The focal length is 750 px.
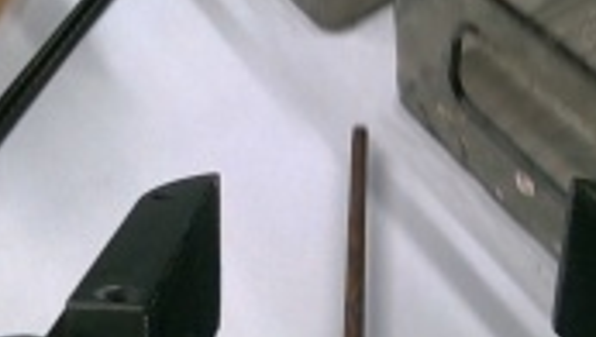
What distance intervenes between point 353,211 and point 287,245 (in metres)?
0.023

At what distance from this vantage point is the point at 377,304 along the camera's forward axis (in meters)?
0.216

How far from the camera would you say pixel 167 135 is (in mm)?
264

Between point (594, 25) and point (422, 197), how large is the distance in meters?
0.096

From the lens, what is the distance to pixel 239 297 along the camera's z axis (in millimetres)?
224

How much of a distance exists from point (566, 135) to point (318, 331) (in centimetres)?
8.8

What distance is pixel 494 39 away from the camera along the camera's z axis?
0.182m

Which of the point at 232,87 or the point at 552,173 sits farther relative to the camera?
the point at 232,87

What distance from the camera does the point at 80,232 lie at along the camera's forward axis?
24.5 centimetres

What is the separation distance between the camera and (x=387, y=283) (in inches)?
8.65

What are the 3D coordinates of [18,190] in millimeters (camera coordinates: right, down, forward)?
(-96, 8, 259)

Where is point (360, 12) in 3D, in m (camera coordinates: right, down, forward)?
(0.023, -0.058, 0.279)

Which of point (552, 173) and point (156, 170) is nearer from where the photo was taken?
point (552, 173)

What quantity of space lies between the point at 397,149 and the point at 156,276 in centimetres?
17.9

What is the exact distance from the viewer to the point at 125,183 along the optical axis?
0.254m

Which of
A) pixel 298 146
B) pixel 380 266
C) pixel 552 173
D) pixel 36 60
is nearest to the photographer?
pixel 552 173

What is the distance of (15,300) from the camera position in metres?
0.234

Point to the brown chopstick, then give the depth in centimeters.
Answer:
(356, 331), 20.6 centimeters
